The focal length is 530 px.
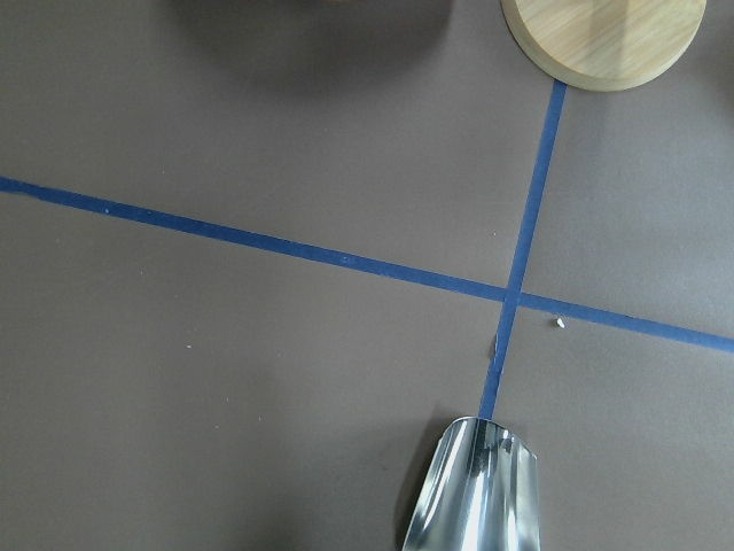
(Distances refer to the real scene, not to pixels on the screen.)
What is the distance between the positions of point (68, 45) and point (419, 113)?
0.243 meters

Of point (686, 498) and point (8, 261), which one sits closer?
point (8, 261)

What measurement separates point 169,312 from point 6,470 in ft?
0.498

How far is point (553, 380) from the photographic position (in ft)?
1.257

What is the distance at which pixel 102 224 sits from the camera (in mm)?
360

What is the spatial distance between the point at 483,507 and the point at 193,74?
13.98 inches

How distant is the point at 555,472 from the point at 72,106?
1.390 feet

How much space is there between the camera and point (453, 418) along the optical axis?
378mm

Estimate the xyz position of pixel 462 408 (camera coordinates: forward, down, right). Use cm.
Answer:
(37.9, 9.6, 6.7)

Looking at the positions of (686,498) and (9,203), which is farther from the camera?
(686,498)

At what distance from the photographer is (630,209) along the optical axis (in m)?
0.386

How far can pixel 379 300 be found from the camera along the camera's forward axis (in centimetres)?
37.4

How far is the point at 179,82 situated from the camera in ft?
1.190

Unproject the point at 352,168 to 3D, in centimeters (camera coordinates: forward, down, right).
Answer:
(37.2, -7.4, -1.1)

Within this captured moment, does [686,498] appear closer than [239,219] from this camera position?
No

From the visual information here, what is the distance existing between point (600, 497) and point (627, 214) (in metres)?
0.208

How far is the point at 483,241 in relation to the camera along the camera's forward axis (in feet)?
1.242

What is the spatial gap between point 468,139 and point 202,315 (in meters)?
0.223

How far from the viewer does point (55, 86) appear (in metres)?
0.357

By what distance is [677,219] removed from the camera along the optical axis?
389 mm

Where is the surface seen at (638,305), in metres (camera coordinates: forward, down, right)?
(0.387, 0.023, 0.197)
